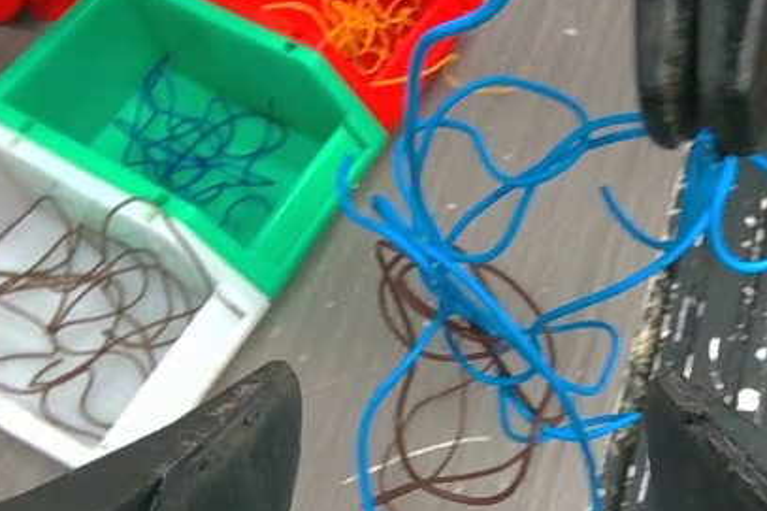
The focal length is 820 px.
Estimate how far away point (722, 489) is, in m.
0.099
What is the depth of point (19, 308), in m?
0.451
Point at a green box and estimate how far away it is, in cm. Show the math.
Location: (68, 97)
Endpoints: (55, 22), (337, 201)
Size in pixels = √((337 − 55)² + (201 − 22)²) = 334 px
True size ≈ 18.3 cm
Distance = focal length × true size / size in pixels = 820 × 18.3 / 334 = 44.9 cm
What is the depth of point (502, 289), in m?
0.474
